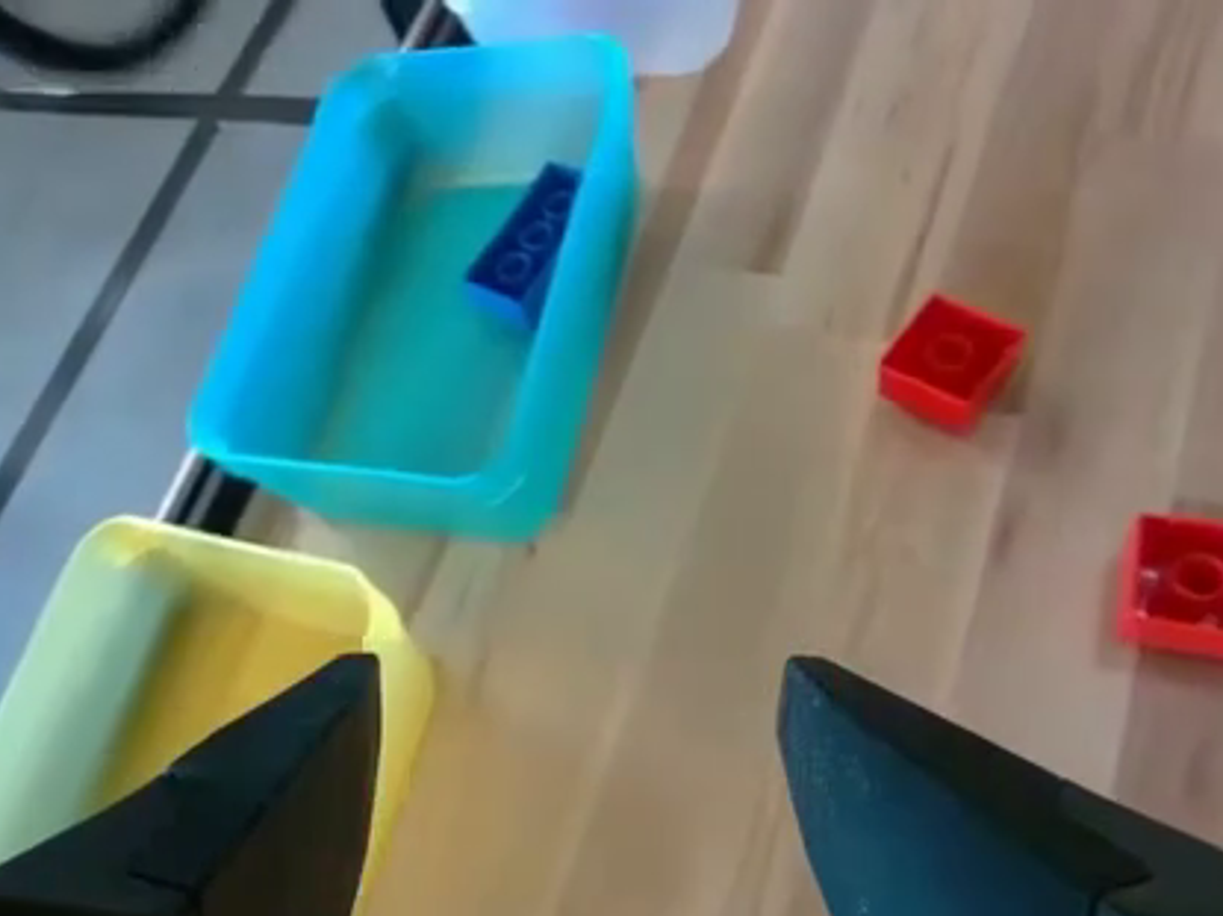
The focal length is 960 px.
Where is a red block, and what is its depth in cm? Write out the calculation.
Pixel: (1200, 564)
Edge pixels: (1192, 652), (1208, 523)
Apparent size = √((1208 − 1192)² + (652 − 523)²) = 130 px
True size ≈ 3.5 cm
Distance = focal length × true size / apparent size = 960 × 3.5 / 130 = 25.8 cm
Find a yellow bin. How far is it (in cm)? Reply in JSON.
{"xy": [193, 619], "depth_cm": 37.1}
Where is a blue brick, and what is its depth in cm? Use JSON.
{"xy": [508, 278], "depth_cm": 36.5}
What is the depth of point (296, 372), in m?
0.373
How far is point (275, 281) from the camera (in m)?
0.355
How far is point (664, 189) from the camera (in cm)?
39.1
